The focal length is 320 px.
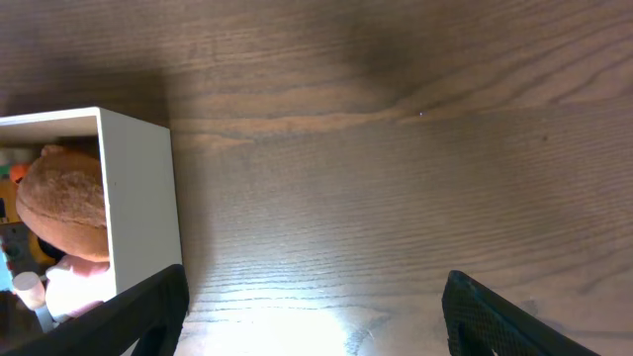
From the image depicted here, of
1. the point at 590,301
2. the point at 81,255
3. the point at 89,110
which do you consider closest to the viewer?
the point at 89,110

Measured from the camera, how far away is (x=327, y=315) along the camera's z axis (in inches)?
11.86

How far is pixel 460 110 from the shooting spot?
0.982 feet

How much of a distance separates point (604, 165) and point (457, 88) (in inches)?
5.96

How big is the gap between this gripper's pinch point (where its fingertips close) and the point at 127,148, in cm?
20.7

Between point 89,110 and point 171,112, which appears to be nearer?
point 89,110

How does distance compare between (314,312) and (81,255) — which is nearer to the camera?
(81,255)

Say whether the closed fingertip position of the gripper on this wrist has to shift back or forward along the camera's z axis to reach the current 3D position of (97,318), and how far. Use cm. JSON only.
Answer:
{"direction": "back", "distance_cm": 3.1}

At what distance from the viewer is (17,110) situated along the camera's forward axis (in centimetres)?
31.8

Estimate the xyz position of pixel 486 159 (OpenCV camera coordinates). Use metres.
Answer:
(0.161, -0.016, 0.297)

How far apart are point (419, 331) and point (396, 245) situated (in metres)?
0.08

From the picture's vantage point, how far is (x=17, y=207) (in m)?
0.23

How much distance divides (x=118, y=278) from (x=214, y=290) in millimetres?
108

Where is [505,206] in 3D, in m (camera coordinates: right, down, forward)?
(0.178, 0.027, 0.296)

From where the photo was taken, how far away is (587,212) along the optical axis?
0.957 ft

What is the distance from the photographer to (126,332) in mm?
67

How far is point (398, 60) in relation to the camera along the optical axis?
0.30 m

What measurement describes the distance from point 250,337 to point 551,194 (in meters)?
0.31

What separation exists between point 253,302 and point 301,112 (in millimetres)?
186

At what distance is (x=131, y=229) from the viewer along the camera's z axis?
0.23 m

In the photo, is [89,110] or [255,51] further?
[255,51]

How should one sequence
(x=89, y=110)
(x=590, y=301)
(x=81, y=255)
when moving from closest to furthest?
(x=89, y=110) < (x=81, y=255) < (x=590, y=301)

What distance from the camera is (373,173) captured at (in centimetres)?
30.2

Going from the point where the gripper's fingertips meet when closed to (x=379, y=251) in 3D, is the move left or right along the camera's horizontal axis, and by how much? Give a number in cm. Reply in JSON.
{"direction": "right", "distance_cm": 6.2}

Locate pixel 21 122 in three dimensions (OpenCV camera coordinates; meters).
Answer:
(-0.202, -0.038, 0.220)

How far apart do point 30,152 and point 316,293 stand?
313 millimetres

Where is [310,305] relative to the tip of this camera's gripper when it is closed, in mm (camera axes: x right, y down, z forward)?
(-3, 86, 207)
